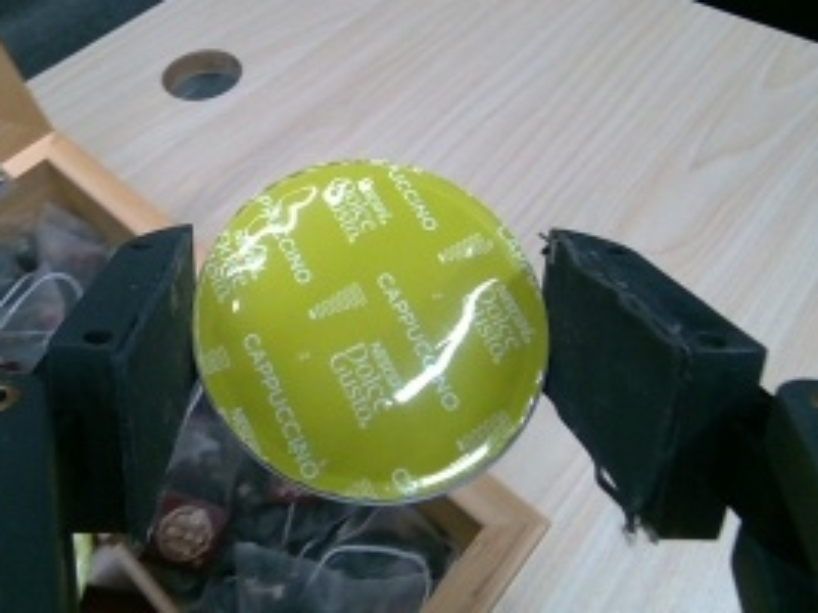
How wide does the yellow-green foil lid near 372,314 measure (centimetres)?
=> 4.5 cm
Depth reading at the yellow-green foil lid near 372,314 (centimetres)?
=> 8.5 cm
